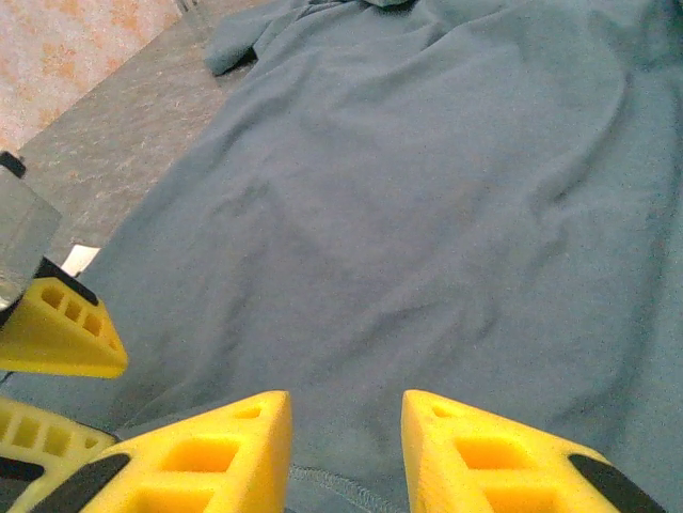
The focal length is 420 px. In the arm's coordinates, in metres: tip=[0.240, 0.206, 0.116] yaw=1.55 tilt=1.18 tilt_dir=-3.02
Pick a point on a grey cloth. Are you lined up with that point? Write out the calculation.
Grey cloth: at (428, 200)
Going straight down, the gripper lands at: (426, 496)
Gap right in the image ≈ 0.022 m
Gap up in the image ≈ 0.164 m
Image right, in the arm's axes = (cos(yaw), sin(yaw)) = (cos(1.55), sin(1.55)) = (0.021, 1.000)
Image up, in the arm's axes = (-sin(yaw), cos(yaw)) = (-1.000, 0.021)
Move = gap right × image right + gap up × image up = 0.022 × (0.021, 1.000) + 0.164 × (-1.000, 0.021) = (-0.164, 0.025) m
New position = tip + move = (0.240, 0.206) + (-0.164, 0.025) = (0.076, 0.231) m
Distance to move = √((-0.164)² + 0.025²) = 0.166 m
Lined up (within 0.02 m)? 0.166 ≥ 0.02, so no
